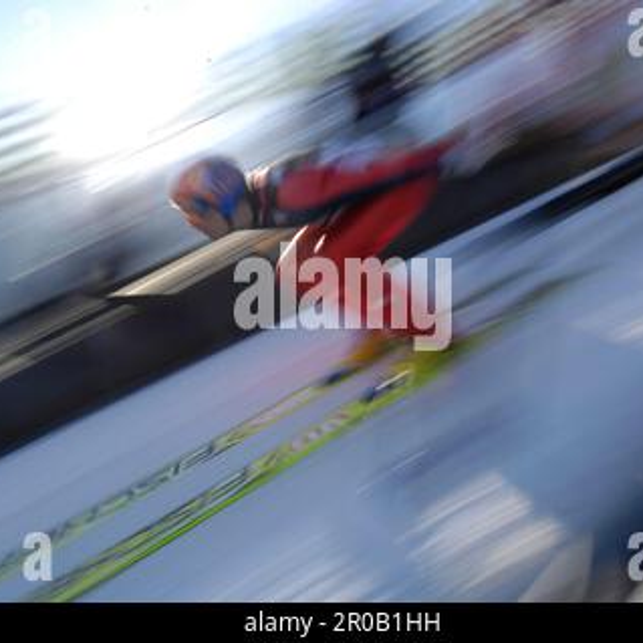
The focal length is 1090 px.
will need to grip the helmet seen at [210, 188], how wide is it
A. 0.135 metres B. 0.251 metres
B

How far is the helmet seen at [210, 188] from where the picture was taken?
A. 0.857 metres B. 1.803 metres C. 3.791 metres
C

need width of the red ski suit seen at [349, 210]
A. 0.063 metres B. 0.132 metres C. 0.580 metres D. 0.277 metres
C

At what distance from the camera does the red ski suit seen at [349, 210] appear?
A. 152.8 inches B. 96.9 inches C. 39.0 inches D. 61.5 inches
A

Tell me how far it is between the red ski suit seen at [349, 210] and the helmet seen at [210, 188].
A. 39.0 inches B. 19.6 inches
B

